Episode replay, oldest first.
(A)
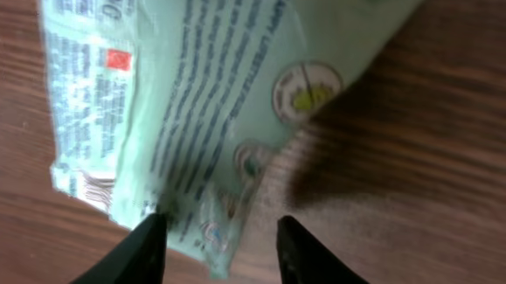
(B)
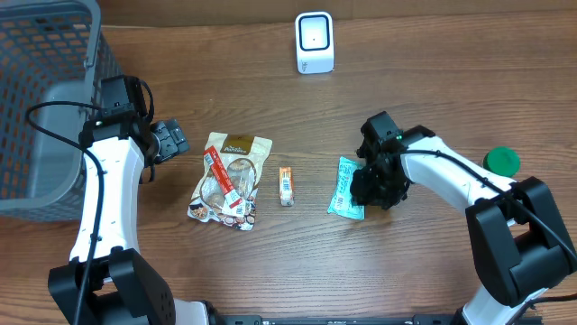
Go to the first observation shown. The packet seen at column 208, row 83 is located 1.9 inches from the end effector's fingertips.
